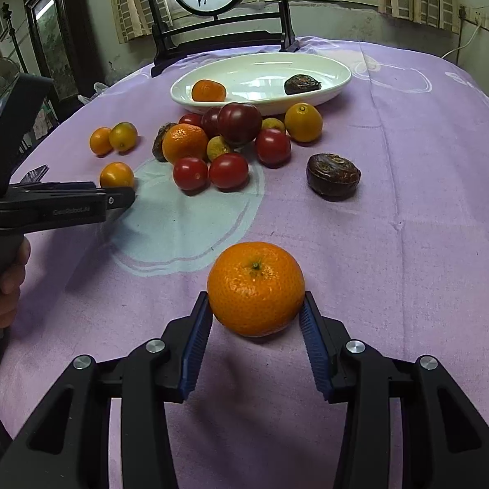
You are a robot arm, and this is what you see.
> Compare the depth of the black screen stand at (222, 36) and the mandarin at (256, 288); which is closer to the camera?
mandarin
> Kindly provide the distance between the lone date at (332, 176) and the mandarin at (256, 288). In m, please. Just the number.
0.112
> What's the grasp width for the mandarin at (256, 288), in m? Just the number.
0.041
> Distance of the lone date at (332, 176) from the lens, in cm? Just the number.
17.2
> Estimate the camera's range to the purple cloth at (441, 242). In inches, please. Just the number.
5.6
